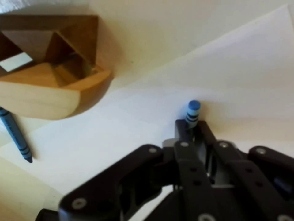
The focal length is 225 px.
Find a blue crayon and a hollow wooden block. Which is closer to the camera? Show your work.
Blue crayon: at (193, 112), depth ≈ 15.3 cm
Hollow wooden block: at (28, 98), depth ≈ 11.4 cm
Depths: 11.4 < 15.3
Closer to the camera: hollow wooden block
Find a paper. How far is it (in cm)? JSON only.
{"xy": [264, 76], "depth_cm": 13.5}
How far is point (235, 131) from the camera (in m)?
0.17
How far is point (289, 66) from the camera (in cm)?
12.9
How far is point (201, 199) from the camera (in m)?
0.08
